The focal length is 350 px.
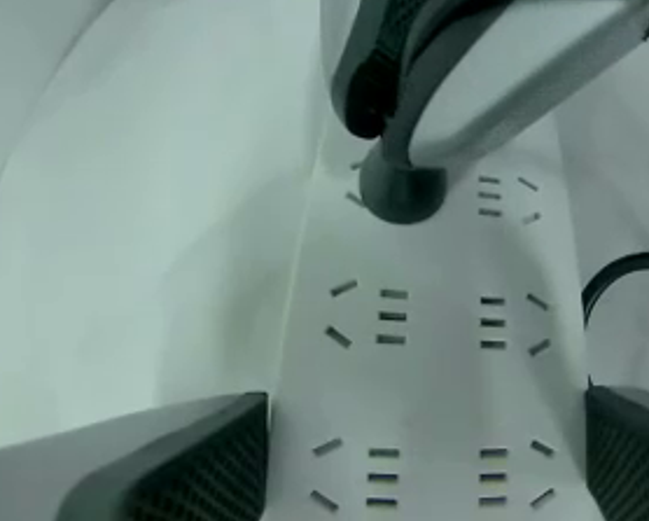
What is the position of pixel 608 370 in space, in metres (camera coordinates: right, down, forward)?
(0.100, 0.044, 0.099)

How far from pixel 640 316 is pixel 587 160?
0.082 metres

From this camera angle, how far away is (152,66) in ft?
0.615

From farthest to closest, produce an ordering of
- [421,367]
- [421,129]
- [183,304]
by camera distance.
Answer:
[183,304] → [421,367] → [421,129]

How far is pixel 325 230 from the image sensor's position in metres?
0.105

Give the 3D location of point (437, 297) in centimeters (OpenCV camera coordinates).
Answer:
(3.0, 1.1, 9.2)

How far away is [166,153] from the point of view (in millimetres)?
161

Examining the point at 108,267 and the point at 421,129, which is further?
the point at 108,267

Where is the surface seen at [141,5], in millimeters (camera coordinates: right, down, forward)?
(-142, -173, 217)

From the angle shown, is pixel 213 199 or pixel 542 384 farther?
pixel 213 199

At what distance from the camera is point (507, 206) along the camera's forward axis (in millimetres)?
94

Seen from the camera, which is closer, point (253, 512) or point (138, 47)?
point (253, 512)

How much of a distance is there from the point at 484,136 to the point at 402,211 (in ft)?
0.133

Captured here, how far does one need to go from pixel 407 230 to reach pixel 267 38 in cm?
15.6

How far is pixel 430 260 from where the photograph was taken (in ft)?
0.313

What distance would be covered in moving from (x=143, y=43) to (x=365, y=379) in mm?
233

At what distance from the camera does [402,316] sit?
9.3 cm

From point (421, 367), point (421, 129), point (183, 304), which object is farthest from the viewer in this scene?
point (183, 304)

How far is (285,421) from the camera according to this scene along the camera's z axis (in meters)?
0.089

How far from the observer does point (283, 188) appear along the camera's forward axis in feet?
0.477

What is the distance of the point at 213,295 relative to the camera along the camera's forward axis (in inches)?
5.27

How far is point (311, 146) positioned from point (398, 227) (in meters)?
0.071

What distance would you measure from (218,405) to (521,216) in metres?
0.095
